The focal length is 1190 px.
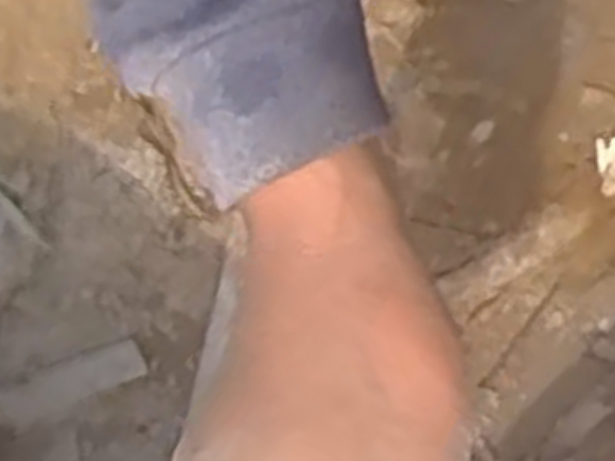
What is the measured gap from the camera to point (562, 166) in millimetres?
531

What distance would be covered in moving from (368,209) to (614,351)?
0.778 feet

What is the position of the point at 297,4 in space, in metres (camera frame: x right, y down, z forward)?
(-0.003, -0.056, 0.298)

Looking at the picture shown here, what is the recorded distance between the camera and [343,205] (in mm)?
300

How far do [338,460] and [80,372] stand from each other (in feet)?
0.855

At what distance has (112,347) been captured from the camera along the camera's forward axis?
0.531m

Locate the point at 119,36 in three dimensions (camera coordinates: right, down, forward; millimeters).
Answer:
(-48, -49, 303)

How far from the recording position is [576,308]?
1.677 feet

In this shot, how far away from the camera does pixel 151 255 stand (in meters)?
0.533

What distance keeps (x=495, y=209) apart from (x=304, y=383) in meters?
0.261

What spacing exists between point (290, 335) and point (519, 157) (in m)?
0.272

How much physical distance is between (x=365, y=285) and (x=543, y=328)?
0.236 meters

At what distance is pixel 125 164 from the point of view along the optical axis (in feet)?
1.766

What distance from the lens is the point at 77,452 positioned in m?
0.517

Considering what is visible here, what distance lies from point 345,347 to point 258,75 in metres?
0.070

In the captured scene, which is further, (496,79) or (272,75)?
(496,79)

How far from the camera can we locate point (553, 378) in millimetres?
508

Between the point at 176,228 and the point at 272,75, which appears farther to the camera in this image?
the point at 176,228

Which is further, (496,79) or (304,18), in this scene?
(496,79)

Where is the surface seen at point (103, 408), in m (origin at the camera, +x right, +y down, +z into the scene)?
(-0.091, 0.080, 0.524)

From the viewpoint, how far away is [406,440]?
11.51 inches
